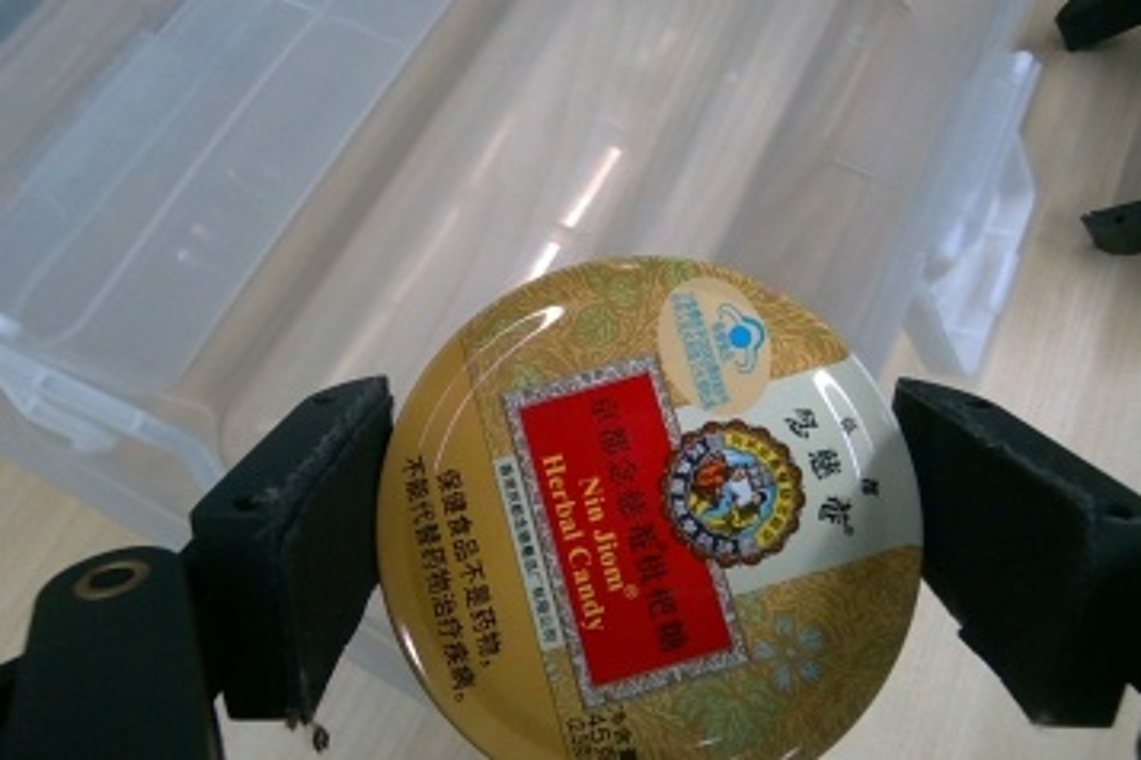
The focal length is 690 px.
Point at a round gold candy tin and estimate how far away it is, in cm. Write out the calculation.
Location: (650, 525)
Edge pixels: (381, 507), (918, 507)
Size in pixels = 918 - 381 = 537 px
Real size ≈ 6.5 cm
Distance = focal length * real size / size in pixels = 690 * 6.5 / 537 = 8.4 cm
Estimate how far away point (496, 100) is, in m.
0.291
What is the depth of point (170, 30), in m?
0.308
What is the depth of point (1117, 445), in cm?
23.6
